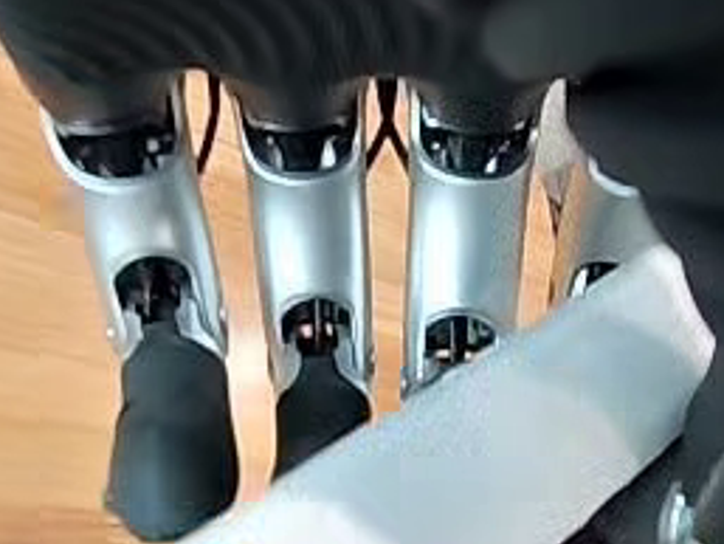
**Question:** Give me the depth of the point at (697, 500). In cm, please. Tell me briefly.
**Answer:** The distance from the camera to the point at (697, 500) is 9.8 cm.

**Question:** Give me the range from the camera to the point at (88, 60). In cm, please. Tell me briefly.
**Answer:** The depth of the point at (88, 60) is 9.1 cm.

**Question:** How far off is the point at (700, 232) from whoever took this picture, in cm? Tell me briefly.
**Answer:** From where the picture was taken, the point at (700, 232) is about 6.6 cm away.

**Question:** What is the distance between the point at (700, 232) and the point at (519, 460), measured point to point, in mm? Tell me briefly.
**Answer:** Between the point at (700, 232) and the point at (519, 460), the distance is 45 mm.

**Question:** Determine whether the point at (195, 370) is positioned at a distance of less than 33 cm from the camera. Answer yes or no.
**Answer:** Yes

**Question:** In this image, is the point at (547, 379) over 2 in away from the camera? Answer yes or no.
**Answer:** Yes

